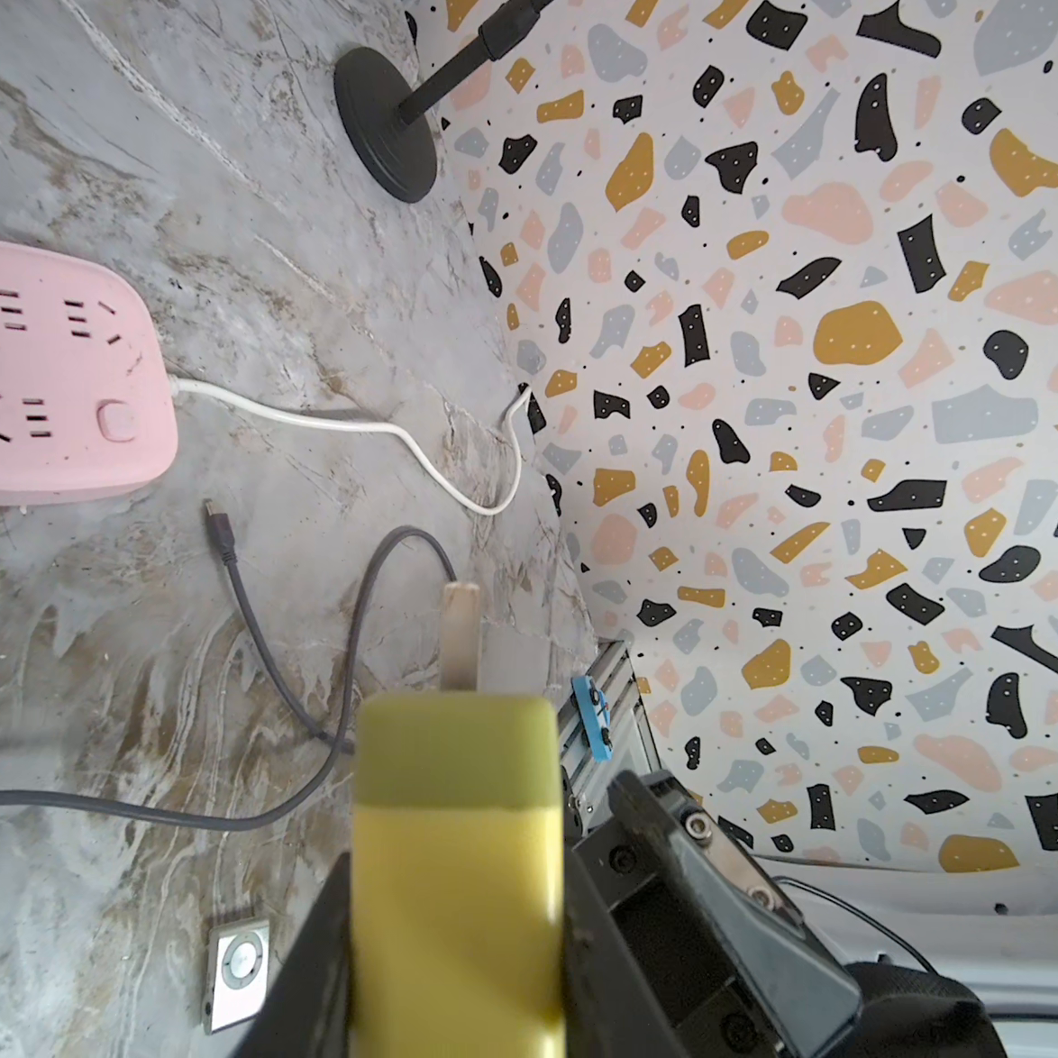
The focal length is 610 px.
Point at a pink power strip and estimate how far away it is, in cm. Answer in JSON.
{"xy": [29, 379], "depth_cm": 24.4}
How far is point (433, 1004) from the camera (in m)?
0.071
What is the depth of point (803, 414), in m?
0.570
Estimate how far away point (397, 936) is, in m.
0.072
